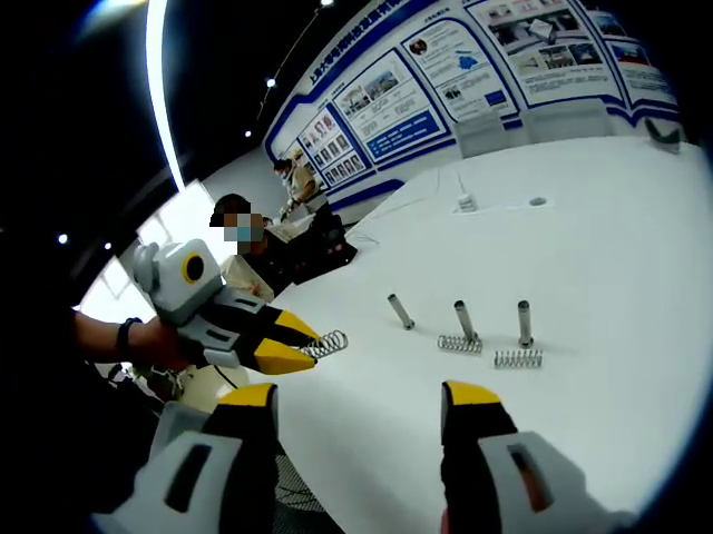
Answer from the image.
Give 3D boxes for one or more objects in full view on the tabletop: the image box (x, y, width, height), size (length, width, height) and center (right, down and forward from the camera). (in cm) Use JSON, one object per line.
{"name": "metal pin", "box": [518, 300, 16, 48], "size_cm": [1.6, 1.0, 5.7], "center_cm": [16.1, 5.6, 17.6]}

